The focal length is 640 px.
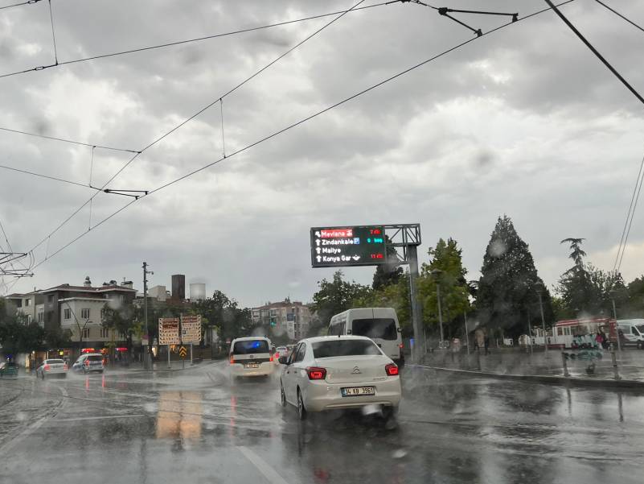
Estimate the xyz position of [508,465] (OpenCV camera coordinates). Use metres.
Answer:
(1.98, 2.37, 6.87)

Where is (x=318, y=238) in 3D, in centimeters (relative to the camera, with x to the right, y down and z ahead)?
(-19, -18, 3526)

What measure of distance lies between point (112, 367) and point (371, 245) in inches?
1681

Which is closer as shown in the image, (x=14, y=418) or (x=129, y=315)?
(x=14, y=418)

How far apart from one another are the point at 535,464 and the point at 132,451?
16.8 ft

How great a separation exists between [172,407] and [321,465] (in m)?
8.75

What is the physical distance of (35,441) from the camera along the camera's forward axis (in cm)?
985

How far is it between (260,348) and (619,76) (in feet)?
62.6

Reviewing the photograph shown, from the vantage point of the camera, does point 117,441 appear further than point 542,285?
No

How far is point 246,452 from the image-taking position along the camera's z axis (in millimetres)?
8104

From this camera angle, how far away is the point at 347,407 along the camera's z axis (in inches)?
400

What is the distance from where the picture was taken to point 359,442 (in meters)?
8.80

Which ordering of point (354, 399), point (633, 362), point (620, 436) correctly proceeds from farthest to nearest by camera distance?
point (633, 362) → point (354, 399) → point (620, 436)

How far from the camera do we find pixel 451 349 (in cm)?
4786

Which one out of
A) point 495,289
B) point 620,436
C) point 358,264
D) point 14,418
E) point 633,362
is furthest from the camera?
point 495,289

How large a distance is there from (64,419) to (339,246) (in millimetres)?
23360

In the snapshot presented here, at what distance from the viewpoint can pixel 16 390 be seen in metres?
27.3

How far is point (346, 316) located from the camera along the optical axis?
25.8m

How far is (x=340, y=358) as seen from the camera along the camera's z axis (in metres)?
10.7

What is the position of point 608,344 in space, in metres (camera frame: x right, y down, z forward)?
(18.13, 6.48, 41.19)

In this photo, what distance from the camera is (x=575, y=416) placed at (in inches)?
428

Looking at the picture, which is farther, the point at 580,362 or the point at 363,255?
the point at 363,255

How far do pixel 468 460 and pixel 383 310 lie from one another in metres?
18.3
